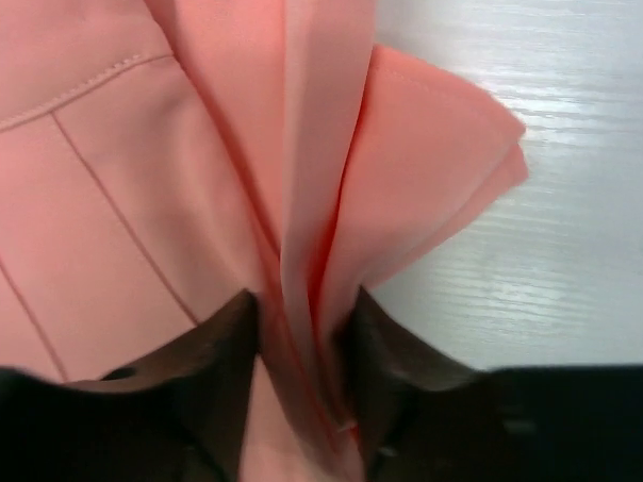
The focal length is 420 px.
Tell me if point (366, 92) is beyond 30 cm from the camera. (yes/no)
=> no
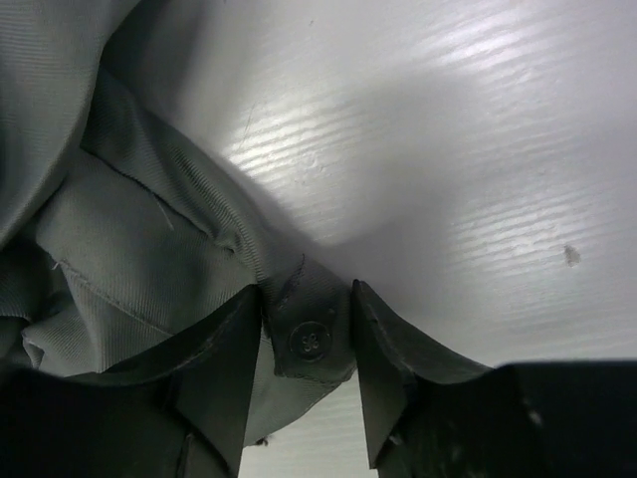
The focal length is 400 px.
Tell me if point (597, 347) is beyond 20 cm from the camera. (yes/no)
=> no
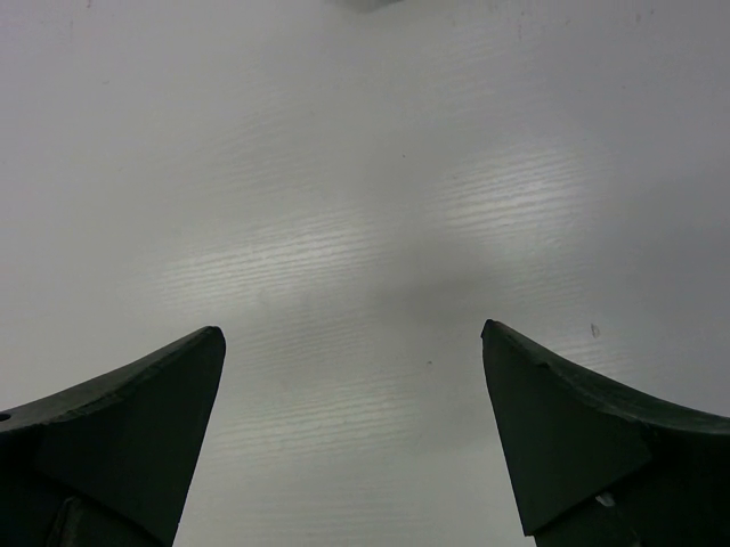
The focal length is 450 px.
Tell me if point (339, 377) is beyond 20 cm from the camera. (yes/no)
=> yes
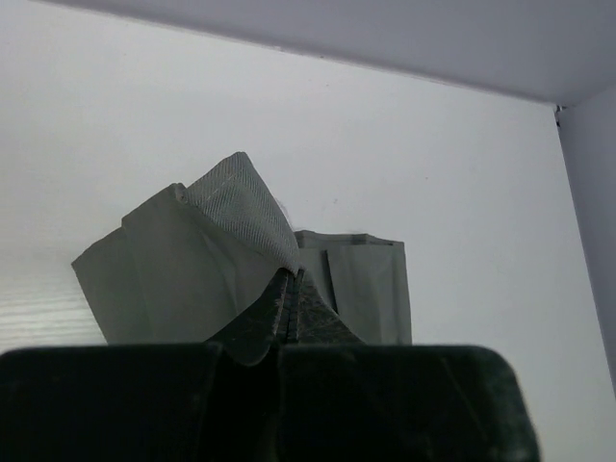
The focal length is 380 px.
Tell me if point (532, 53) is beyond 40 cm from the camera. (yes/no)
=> yes
